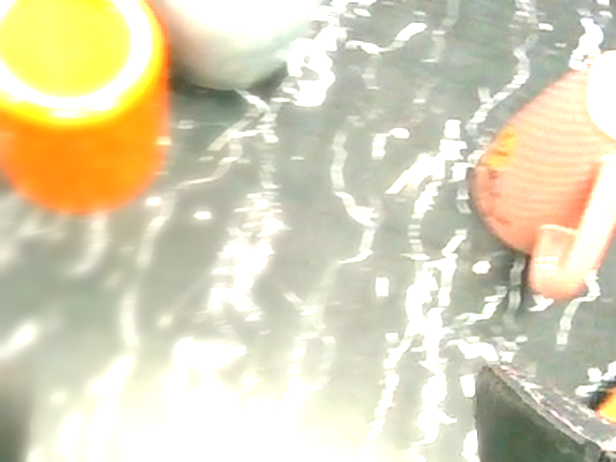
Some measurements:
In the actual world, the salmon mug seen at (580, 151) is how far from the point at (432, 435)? 6 inches
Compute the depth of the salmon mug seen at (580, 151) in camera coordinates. 15 inches
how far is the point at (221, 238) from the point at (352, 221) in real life 3 inches
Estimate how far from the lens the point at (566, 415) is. 4 inches
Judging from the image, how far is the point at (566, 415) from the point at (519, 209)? 13 inches
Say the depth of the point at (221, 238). 16 inches
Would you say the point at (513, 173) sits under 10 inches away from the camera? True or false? False
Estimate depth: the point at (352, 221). 17 inches
